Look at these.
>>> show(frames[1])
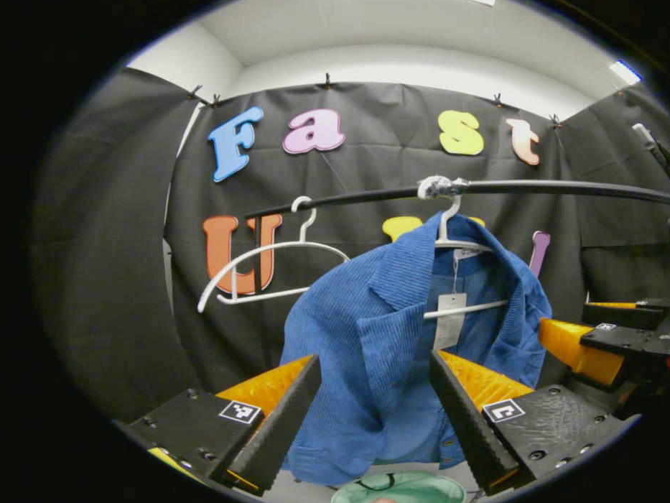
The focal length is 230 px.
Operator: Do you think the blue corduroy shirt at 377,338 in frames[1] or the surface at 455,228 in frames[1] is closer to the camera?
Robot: The blue corduroy shirt at 377,338 in frames[1].
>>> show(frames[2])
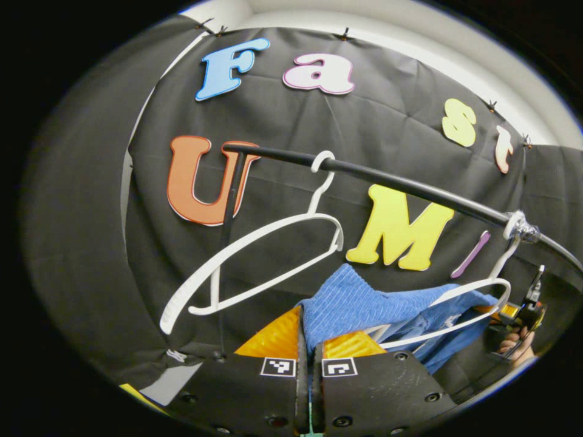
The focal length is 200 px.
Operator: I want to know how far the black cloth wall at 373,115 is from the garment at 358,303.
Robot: 58.5 cm.
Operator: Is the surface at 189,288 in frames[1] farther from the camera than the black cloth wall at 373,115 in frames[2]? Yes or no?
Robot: Yes.
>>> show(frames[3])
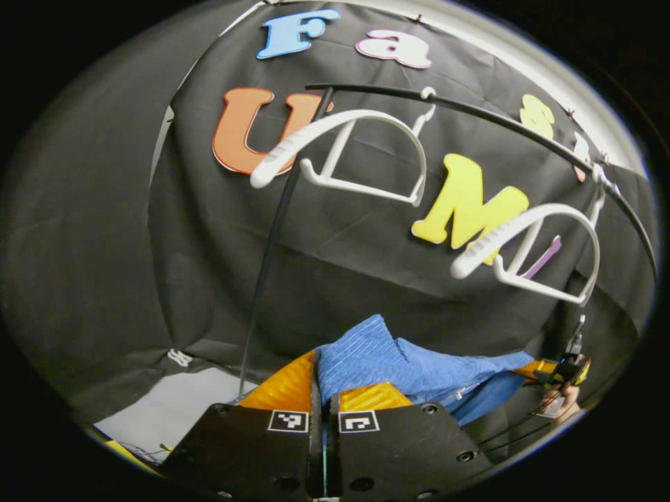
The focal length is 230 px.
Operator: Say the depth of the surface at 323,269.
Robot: 63.9 cm.
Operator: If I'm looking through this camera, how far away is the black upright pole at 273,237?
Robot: 39.0 cm.
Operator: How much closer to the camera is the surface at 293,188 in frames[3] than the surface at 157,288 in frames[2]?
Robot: 28.1 cm.
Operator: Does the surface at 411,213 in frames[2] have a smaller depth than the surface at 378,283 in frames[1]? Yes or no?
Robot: No.
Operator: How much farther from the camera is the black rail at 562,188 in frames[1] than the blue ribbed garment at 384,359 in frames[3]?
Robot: 3.0 cm.
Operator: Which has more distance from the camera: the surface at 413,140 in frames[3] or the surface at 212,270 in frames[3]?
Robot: The surface at 212,270 in frames[3].
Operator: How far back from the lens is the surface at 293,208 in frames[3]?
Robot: 55.9 cm.
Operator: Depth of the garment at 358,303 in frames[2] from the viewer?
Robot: 11.1 cm.
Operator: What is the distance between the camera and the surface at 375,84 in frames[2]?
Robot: 44.2 cm.
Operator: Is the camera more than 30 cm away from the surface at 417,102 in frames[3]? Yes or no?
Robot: Yes.
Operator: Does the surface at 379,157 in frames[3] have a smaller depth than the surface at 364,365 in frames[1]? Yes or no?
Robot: No.
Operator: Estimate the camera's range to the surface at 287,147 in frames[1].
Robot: 72.0 cm.
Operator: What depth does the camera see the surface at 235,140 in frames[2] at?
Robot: 50.5 cm.
